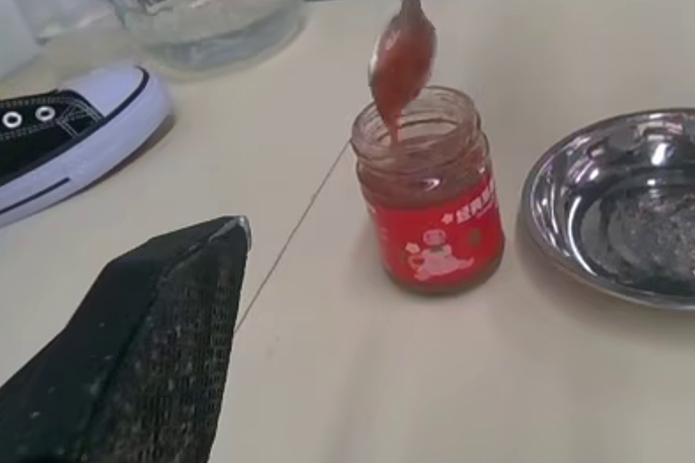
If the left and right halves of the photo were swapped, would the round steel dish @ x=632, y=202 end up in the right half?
no
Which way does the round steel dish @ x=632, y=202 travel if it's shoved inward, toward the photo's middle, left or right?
left
